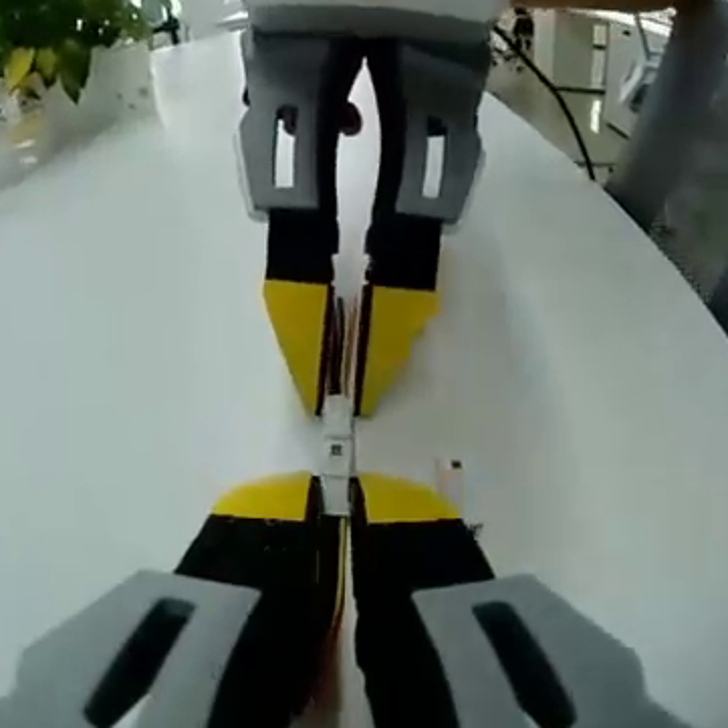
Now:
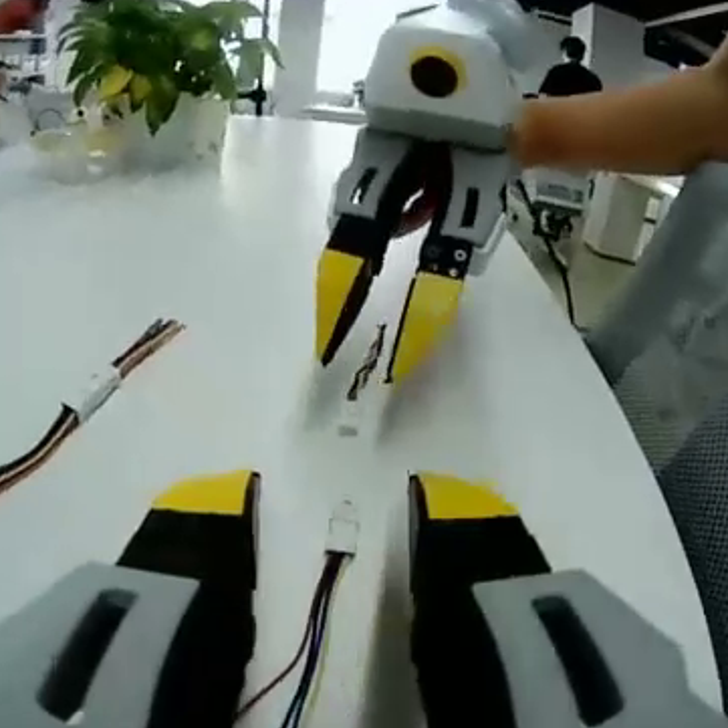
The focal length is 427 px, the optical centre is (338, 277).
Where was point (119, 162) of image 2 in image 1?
[51, 143]
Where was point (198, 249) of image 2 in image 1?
[165, 205]
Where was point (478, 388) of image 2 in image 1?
[525, 276]
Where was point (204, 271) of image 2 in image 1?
[181, 229]
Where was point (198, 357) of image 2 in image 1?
[214, 338]
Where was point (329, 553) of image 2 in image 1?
hidden
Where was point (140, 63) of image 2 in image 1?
[38, 37]
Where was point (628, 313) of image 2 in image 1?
[644, 160]
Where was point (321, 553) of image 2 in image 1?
hidden
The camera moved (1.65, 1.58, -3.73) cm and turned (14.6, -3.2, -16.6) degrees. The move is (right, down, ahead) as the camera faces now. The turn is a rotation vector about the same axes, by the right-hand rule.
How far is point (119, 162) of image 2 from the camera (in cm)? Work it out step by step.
Same point in image 1: (51, 143)
Lens distortion: too large to triangulate
Estimated depth ≈ 61.7 cm
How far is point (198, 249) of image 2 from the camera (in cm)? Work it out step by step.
Same point in image 1: (165, 205)
Lens distortion: too large to triangulate
Estimated depth ≈ 36.0 cm
